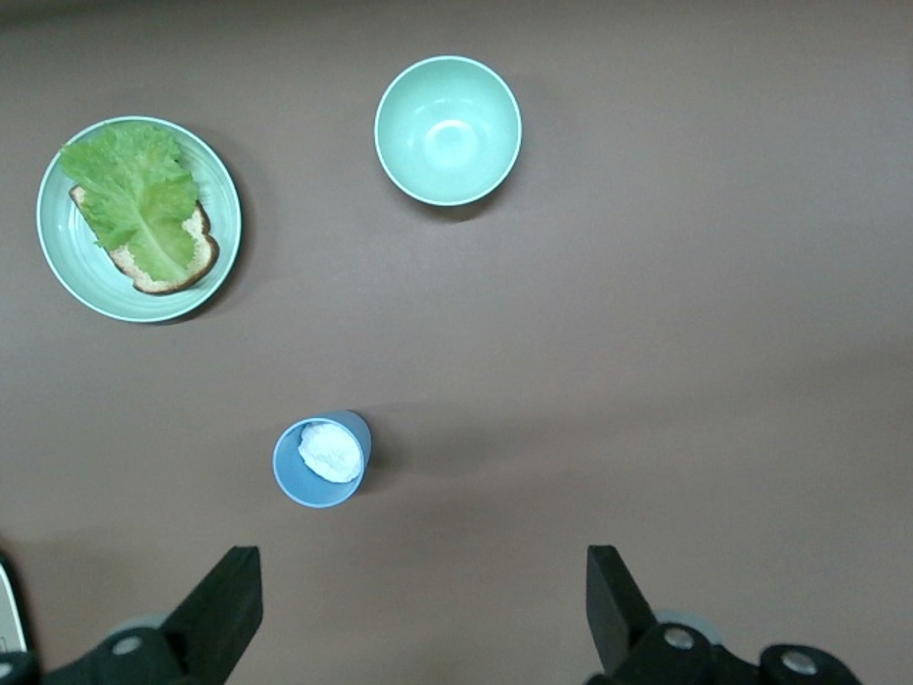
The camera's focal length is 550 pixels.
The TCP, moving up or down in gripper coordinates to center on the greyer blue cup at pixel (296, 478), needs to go 0.087 m down.
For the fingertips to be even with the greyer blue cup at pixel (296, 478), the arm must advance 0.336 m.
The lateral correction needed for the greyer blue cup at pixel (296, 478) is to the left.
